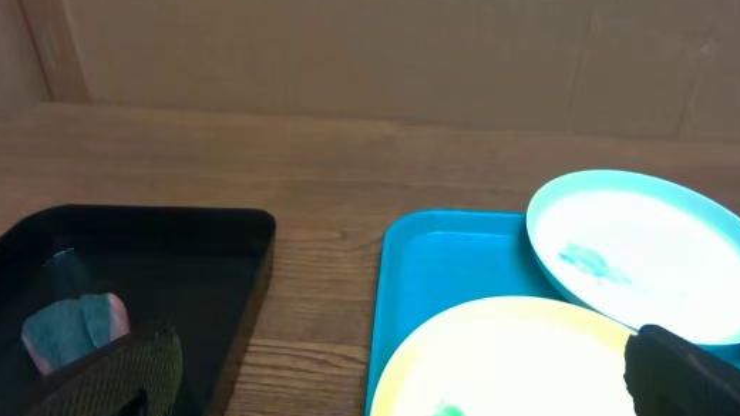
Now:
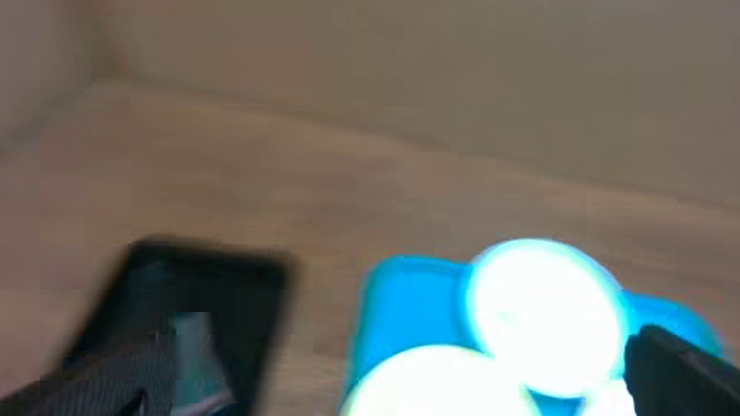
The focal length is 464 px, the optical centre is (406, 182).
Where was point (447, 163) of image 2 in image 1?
[458, 131]
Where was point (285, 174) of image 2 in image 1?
[259, 160]
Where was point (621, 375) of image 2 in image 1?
out of view
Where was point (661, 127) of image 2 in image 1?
[702, 37]
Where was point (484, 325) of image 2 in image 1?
[560, 265]
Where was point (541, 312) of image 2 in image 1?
[635, 245]
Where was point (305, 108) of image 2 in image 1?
[281, 105]
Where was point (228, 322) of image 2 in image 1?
[173, 312]
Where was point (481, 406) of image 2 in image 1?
[594, 372]
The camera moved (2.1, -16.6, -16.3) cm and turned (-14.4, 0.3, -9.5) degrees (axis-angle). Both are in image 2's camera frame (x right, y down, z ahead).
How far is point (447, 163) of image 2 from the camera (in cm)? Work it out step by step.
In image 1: (458, 131)
Lens distortion: small
With the camera's turn undone = (458, 131) rotated by (14.4, -0.3, 9.5) degrees = (477, 18)
Disparity in y = 18 - 163 = -145 px
Pixels from centre = 18 - 182 = -164 px
Depth = (focal length · move down - pixels from centre · move ahead) / disparity = (464 · (-16.6) - (-164) · (-16.3)) / (-145) = (-7702.4 - 2673.2) / (-145) = -10375.6 / (-145) = 71.6 cm
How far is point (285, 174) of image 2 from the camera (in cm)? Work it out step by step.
In image 1: (259, 160)
Lens distortion: small
With the camera's turn undone = (259, 160) rotated by (14.4, -0.3, 9.5) degrees = (265, 13)
Disparity in y = 13 - 174 = -161 px
Pixels from centre = 13 - 182 = -169 px
Depth = (focal length · move down - pixels from centre · move ahead) / disparity = (464 · (-16.6) - (-169) · (-16.3)) / (-161) = (-7702.4 - 2754.7) / (-161) = -10457.1 / (-161) = 65.0 cm
